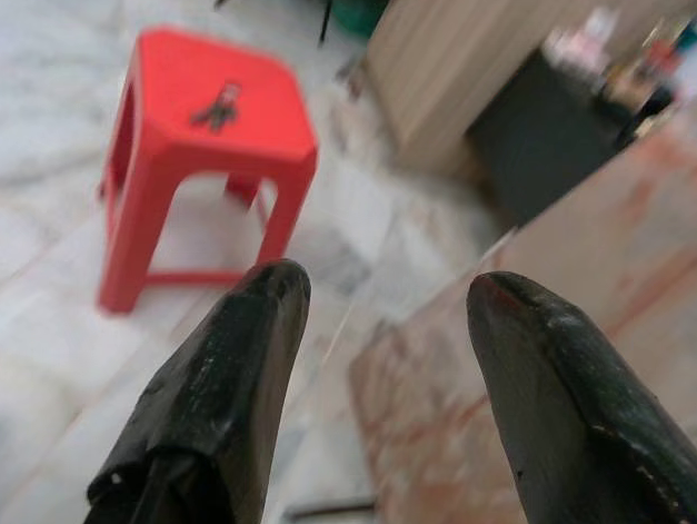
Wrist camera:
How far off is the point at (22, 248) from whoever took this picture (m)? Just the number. 0.843
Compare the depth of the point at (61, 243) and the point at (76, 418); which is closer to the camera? point at (76, 418)
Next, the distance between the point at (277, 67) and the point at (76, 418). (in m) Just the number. 0.696
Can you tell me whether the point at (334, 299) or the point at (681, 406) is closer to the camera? point at (681, 406)
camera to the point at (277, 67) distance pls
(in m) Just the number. 0.808
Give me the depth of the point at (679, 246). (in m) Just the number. 0.361
